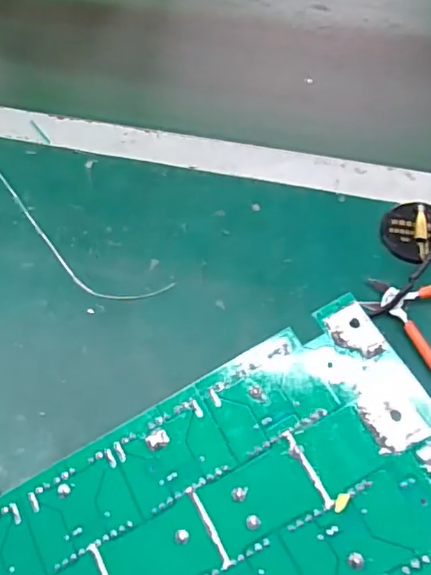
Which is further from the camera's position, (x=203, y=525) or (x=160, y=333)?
(x=160, y=333)

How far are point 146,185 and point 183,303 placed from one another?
0.14m

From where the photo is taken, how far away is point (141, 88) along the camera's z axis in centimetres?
69.4

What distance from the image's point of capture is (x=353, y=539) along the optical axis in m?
0.29

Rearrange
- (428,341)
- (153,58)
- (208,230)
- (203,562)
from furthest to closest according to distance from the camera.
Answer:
(153,58) > (208,230) > (428,341) > (203,562)

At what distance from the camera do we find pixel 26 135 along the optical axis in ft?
2.06

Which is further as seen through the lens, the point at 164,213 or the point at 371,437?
the point at 164,213

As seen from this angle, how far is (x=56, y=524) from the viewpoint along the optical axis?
0.31 meters

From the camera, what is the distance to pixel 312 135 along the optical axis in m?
0.72

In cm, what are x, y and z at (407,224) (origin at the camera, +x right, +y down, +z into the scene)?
(19.5, -6.7, 58.8)

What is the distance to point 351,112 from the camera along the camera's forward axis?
70.3 cm

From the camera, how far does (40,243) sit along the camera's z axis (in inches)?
22.30

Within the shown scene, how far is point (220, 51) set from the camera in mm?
683

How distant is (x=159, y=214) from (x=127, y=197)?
42 mm

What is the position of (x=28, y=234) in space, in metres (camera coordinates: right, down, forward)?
(-0.201, -0.057, 0.570)

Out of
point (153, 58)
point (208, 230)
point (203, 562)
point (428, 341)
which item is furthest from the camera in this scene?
point (153, 58)

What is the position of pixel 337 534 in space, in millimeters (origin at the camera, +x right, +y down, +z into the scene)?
(61, 124, 296)

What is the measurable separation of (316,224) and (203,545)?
0.37 meters

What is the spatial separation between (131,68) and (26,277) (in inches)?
12.55

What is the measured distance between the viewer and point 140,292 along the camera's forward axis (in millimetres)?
551

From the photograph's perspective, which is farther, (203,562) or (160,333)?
(160,333)

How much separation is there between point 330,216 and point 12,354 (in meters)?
0.35

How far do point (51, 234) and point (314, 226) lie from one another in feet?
0.92
